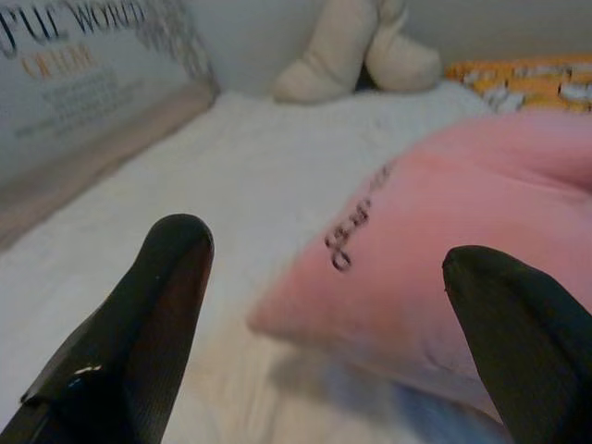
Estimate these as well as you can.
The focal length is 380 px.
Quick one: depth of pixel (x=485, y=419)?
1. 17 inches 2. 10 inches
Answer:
2
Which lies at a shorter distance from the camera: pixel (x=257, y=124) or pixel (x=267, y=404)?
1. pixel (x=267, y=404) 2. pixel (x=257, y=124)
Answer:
1
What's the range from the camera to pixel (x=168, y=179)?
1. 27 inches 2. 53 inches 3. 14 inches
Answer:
1
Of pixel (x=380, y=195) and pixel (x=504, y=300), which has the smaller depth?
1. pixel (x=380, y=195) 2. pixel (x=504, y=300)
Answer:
2
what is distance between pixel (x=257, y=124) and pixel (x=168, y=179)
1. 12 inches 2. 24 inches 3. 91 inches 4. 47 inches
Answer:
1
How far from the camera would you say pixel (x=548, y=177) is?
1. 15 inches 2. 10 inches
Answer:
2
